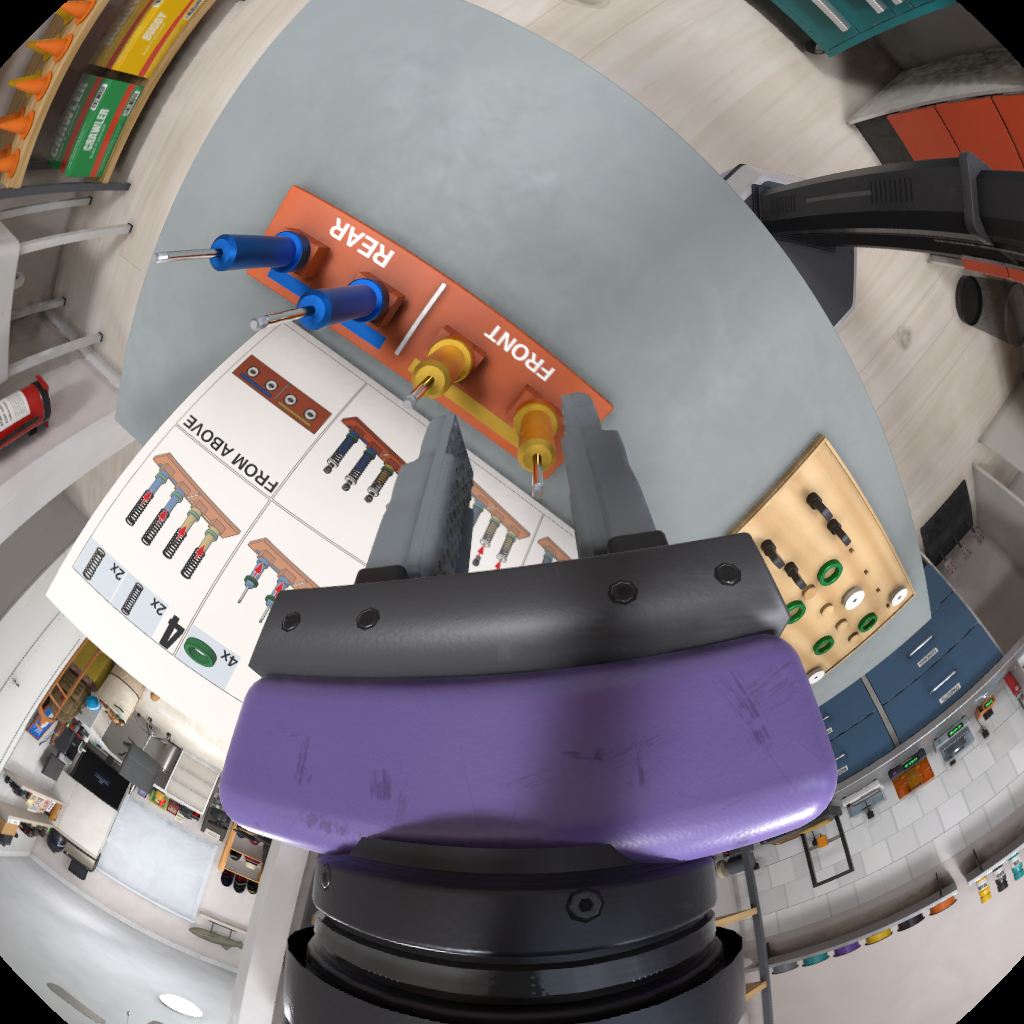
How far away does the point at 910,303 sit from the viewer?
0.82m

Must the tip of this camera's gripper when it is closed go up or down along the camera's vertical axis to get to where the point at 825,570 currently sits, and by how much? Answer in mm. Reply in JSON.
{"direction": "down", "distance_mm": 102}

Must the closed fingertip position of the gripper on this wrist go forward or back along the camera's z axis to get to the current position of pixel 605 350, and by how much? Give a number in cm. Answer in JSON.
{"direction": "forward", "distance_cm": 16.3}

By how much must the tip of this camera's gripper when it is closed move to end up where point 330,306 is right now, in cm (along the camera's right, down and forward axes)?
(-10.1, -8.5, 3.9)

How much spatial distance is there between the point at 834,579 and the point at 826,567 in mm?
33

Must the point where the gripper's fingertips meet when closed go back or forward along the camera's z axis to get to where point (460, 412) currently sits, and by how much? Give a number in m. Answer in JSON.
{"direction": "forward", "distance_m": 0.184}

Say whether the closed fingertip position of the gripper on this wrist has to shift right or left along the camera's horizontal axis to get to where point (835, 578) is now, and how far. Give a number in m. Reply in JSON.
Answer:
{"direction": "right", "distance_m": 0.423}

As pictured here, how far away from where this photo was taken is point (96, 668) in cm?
224.1

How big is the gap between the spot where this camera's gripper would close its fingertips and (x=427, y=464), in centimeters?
4.4

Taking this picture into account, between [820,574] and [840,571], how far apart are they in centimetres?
3.5

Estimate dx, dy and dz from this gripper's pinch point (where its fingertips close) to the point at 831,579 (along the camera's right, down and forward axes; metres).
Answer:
(0.419, 0.117, 0.267)

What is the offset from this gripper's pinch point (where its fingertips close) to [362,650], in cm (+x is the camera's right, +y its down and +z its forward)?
(-2.6, 5.1, -8.9)

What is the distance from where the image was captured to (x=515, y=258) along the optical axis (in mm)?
277

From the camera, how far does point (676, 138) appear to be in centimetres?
20.9

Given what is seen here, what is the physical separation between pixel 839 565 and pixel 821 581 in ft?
0.11

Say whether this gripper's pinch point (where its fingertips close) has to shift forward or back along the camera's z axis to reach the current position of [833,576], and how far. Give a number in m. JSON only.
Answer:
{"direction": "forward", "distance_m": 0.266}

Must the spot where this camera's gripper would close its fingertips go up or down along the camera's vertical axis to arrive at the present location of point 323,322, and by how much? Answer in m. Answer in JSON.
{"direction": "up", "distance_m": 0.077}

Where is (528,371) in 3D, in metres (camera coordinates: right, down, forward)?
(0.013, -0.112, 0.314)

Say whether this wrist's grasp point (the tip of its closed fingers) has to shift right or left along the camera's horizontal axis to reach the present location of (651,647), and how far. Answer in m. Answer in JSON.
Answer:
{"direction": "right", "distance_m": 0.019}

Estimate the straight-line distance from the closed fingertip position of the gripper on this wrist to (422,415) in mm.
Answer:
224
